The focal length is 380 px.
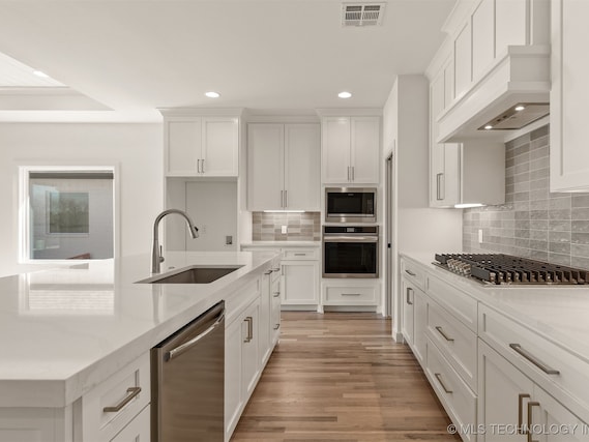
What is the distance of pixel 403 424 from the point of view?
214cm

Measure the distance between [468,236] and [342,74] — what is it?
1.95 meters

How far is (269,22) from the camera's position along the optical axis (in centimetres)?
276

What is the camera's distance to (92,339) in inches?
34.2

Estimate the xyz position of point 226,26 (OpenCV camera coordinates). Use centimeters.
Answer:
(-51, -145, 284)

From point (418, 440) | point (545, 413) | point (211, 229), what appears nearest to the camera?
point (545, 413)

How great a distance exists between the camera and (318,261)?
4.91 meters

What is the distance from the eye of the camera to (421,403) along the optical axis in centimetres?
239

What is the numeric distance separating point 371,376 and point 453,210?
5.78ft

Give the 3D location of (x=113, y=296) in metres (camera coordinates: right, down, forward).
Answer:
(-0.63, 0.26, 1.33)

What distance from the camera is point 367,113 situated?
4787mm

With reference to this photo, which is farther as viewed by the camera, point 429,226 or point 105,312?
point 429,226

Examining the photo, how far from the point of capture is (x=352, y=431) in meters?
2.08

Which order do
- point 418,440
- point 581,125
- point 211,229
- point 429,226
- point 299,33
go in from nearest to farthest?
point 581,125, point 418,440, point 299,33, point 429,226, point 211,229

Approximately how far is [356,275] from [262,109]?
2445 mm

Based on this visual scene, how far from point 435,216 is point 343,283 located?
1653 mm

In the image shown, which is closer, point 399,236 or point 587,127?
point 587,127

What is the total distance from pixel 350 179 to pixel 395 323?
1.93 meters

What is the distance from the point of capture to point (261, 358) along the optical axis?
8.59 ft

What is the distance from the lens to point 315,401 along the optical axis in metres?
2.45

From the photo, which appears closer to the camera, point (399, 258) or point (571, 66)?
point (571, 66)

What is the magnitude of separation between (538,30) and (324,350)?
280cm

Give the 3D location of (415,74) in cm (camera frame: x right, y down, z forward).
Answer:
(117, -142, 362)
